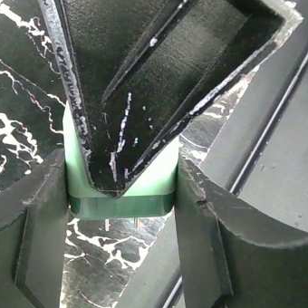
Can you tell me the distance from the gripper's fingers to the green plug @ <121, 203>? approximately 2.6 centimetres
